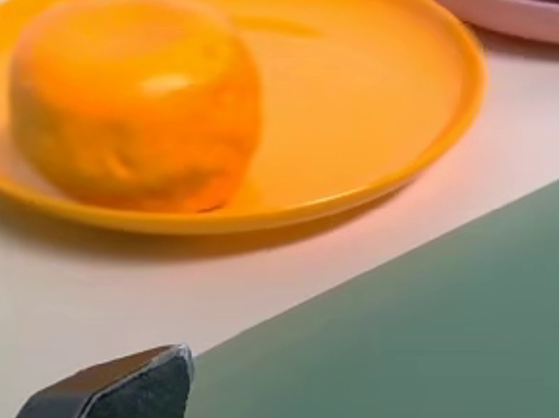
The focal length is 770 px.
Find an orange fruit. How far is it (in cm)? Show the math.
Position in the image: (132, 97)
Edge pixels: (10, 102), (262, 102)
Size in the image = 262 - 10 = 252 px
True size ≈ 7.1 cm
Distance = focal length · true size / size in the image = 770 · 7.1 / 252 = 21.7 cm
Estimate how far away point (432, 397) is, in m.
0.192
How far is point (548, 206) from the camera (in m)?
0.256
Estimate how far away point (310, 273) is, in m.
0.230
